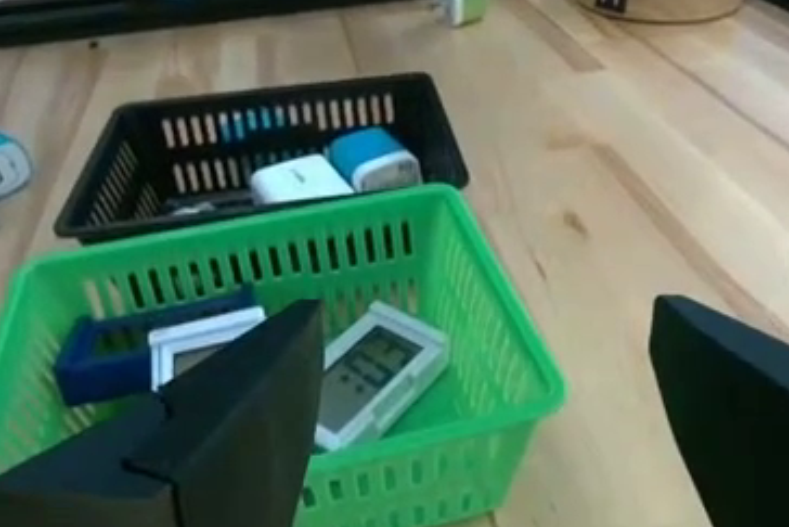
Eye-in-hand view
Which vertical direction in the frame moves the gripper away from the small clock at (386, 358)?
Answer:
up
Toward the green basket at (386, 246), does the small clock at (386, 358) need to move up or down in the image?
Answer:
up
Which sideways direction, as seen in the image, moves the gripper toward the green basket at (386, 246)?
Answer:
left
